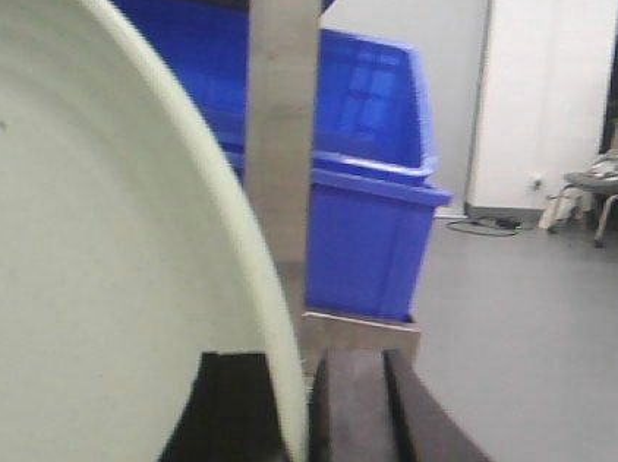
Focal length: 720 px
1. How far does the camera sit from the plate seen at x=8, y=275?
It's about 15.4 centimetres away.
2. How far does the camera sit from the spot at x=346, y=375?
It's about 10.4 centimetres away.
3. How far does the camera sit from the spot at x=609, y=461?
It's about 213.9 centimetres away.
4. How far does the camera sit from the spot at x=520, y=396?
It's about 253.2 centimetres away.
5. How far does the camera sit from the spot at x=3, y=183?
It's about 15.3 centimetres away.
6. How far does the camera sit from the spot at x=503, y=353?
It's about 292.4 centimetres away.
